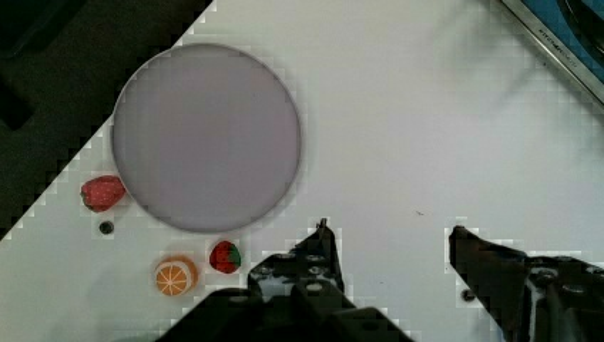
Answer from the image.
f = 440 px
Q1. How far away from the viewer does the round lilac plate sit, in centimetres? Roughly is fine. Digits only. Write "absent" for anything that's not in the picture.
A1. 54

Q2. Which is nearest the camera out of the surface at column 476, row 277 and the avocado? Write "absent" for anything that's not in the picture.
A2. absent

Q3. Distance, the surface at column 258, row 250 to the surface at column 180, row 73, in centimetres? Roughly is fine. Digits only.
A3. 24

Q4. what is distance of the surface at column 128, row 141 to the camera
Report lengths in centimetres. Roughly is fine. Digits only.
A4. 53

